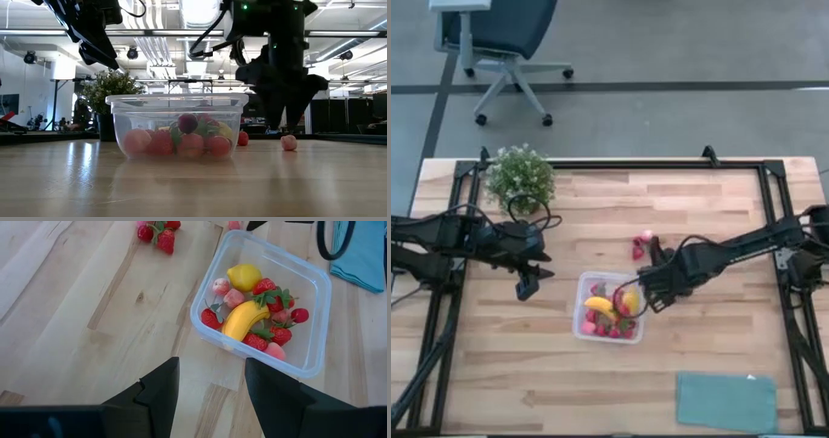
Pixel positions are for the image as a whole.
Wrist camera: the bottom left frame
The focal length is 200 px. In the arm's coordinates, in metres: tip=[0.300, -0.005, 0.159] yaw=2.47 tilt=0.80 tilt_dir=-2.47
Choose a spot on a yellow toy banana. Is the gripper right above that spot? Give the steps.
Yellow toy banana: pixel (243, 319)
Where the gripper would land: (176, 395)
Offset right in the image ≈ 0.082 m
Offset up in the image ≈ 0.097 m
Image right, in the arm's axes = (cos(yaw), sin(yaw)) = (cos(2.47), sin(2.47)) = (-0.783, 0.622)
Image up, in the arm's axes = (-sin(yaw), cos(yaw)) = (-0.622, -0.783)
Move = offset right · image right + offset up · image up = 0.082 · (-0.783, 0.622) + 0.097 · (-0.622, -0.783) = (-0.125, -0.025) m
Target = tip + move = (0.300, -0.005) + (-0.125, -0.025) = (0.175, -0.030) m
Length of the move = √((-0.125)² + (-0.025)²) = 0.127 m
Lined up (within 0.02 m)? 0.127 ≥ 0.02, so no
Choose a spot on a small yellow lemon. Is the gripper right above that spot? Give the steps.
Small yellow lemon: pixel (243, 276)
Where the gripper would land: (176, 395)
Offset right in the image ≈ 0.087 m
Offset up in the image ≈ 0.166 m
Image right, in the arm's axes = (cos(yaw), sin(yaw)) = (cos(2.47), sin(2.47)) = (-0.783, 0.622)
Image up, in the arm's axes = (-sin(yaw), cos(yaw)) = (-0.622, -0.783)
Move = offset right · image right + offset up · image up = 0.087 · (-0.783, 0.622) + 0.166 · (-0.622, -0.783) = (-0.171, -0.076) m
Target = tip + move = (0.300, -0.005) + (-0.171, -0.076) = (0.129, -0.081) m
Length of the move = √((-0.171)² + (-0.076)²) = 0.187 m
Lined up (within 0.02 m)? 0.187 ≥ 0.02, so no
